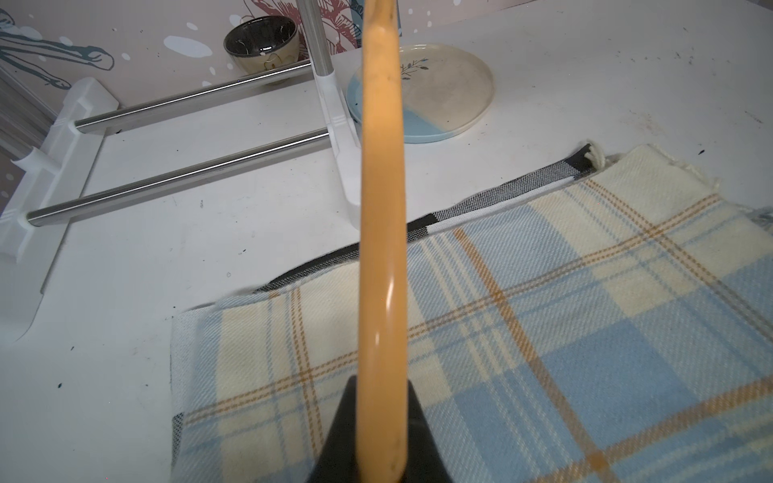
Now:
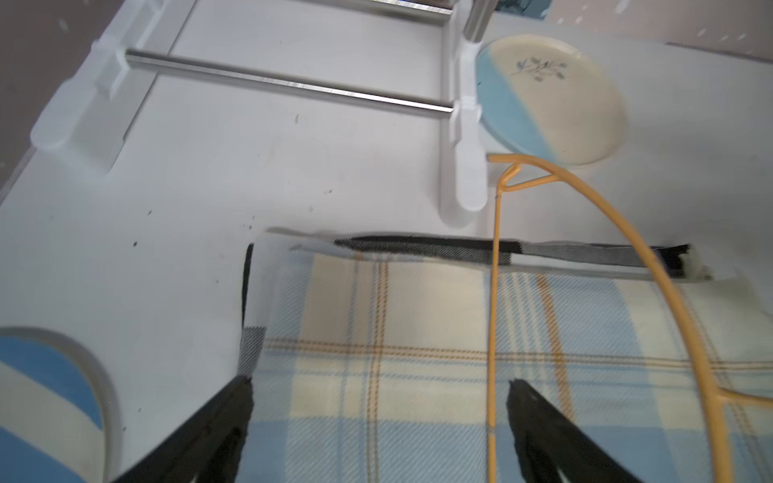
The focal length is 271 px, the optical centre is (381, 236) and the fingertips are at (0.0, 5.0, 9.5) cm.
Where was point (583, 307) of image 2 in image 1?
[505, 239]
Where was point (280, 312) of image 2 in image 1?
[195, 383]
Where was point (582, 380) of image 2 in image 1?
[529, 308]
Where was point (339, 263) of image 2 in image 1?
[252, 308]
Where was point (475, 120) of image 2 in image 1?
[349, 132]
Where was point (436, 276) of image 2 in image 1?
[349, 276]
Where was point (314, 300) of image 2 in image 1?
[229, 355]
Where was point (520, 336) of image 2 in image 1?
[455, 291]
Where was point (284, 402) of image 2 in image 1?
[215, 477]
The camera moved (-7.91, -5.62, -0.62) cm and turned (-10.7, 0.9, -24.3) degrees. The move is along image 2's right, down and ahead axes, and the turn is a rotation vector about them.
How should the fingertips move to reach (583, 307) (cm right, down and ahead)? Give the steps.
In image 1: (505, 239)
Lens distortion: small
With the camera's turn undone = (505, 239) rotated by (10.7, -0.9, 24.3) degrees = (498, 239)
Parallax in x = 498 - 583 = -85 px
Pixels from centre = 498 - 381 = 117 px
Depth = (focal length * move right - pixels from centre * move ahead) / parallax = (271 * (-7.91) - 117 * (-0.62)) / (-85) = (-2143.61 - (-72.54)) / (-85) = -2071.07 / (-85) = 24.4 cm
Right of the camera ≈ 18.2 cm
Down from the camera ≈ 6.0 cm
Offset = (right, down, depth) - fingertips = (18.2, 6.0, 24.4) - (0.0, 5.0, 9.5) = (18.2, 1.0, 14.9) cm
Between the fingers? no
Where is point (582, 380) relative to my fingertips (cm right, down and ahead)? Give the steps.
In image 1: (529, 308)
Lens distortion: small
With the camera's turn undone = (529, 308) rotated by (10.7, -0.9, 24.3) degrees = (487, 307)
Parallax in x = 487 - 582 = -95 px
Pixels from centre = 487 - 381 = 106 px
Depth = (focal length * move right - pixels from centre * move ahead) / parallax = (271 * (-7.91) - 106 * (-0.62)) / (-95) = (-2143.61 - (-65.72)) / (-95) = -2077.89 / (-95) = 21.9 cm
Right of the camera ≈ 16.3 cm
Down from the camera ≈ 10.9 cm
Offset = (right, down, depth) - fingertips = (16.3, 10.9, 21.9) - (0.0, 5.0, 9.5) = (16.3, 5.9, 12.4) cm
Between the fingers? no
